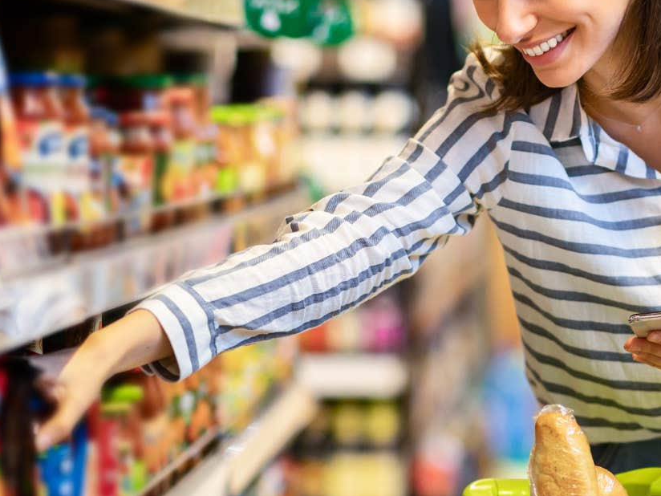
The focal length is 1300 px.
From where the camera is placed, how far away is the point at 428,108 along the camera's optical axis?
455 centimetres

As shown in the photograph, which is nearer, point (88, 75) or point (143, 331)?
point (143, 331)

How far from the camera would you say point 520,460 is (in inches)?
246

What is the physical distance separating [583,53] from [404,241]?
29 centimetres

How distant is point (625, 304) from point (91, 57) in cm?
121

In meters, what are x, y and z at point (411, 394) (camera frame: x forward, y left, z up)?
(4.30, -0.27, -0.48)

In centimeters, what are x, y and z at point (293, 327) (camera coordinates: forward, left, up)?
(134, 4, -8)

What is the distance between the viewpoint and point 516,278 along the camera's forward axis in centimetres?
164

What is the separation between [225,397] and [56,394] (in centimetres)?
141

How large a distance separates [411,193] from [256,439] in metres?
1.25

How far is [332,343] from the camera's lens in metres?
4.30

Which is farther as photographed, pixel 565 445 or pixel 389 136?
pixel 389 136

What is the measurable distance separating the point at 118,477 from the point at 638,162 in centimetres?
94

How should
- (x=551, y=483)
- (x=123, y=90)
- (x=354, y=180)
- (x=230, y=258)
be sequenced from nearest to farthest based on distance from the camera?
1. (x=551, y=483)
2. (x=230, y=258)
3. (x=123, y=90)
4. (x=354, y=180)

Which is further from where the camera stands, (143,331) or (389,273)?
(389,273)

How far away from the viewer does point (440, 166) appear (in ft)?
4.98

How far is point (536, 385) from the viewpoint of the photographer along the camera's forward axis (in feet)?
5.62

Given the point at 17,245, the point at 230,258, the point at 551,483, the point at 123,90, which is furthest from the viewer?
the point at 123,90

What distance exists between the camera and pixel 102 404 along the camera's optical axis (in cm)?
196

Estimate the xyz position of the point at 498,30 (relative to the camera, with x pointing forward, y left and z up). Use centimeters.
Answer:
(136, -18, 23)

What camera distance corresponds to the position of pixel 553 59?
4.53 ft

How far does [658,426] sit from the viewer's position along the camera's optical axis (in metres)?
1.57

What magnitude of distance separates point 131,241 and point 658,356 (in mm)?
904
